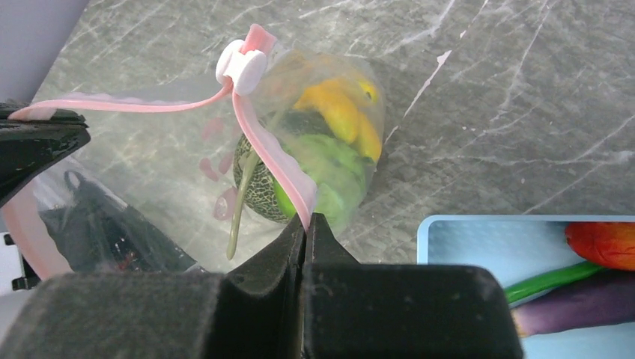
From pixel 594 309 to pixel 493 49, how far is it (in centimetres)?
31.1

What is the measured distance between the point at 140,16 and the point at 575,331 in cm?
71.9

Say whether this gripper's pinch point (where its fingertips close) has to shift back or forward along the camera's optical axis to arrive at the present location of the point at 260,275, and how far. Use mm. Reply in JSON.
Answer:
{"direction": "back", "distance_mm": 72}

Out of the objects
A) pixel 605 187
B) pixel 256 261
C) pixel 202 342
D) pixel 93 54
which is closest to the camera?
pixel 202 342

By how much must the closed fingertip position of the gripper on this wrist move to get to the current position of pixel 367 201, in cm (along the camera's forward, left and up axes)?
(27.3, -6.3, -1.2)

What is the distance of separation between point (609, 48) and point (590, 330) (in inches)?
12.84

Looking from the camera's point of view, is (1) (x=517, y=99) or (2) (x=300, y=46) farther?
(2) (x=300, y=46)

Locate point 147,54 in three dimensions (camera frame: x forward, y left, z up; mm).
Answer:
(483, 263, 186)

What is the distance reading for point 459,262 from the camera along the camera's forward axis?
0.397 metres

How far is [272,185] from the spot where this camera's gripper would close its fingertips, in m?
0.155

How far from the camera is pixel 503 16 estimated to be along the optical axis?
39.3cm

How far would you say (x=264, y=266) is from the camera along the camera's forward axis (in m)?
0.083

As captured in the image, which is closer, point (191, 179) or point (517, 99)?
point (517, 99)

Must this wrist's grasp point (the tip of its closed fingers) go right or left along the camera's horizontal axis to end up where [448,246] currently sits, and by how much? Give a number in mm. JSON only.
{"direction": "right", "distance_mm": 160}

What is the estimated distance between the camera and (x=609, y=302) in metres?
0.336

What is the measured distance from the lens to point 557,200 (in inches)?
15.01

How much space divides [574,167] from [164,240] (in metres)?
0.547

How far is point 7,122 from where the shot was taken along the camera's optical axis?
12.9 cm

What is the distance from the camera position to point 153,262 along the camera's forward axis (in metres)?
0.469

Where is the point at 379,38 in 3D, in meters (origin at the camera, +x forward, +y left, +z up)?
(0.420, -0.073, 0.181)

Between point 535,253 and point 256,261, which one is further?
point 535,253

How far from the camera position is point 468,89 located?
40.0cm

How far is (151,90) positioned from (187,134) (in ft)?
0.295

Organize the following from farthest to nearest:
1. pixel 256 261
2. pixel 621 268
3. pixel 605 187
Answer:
pixel 605 187 → pixel 621 268 → pixel 256 261

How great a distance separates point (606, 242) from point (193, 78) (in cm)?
54.0

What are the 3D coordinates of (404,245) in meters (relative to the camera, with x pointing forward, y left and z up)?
(0.413, -0.104, -0.086)

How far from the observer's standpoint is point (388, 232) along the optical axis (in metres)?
0.417
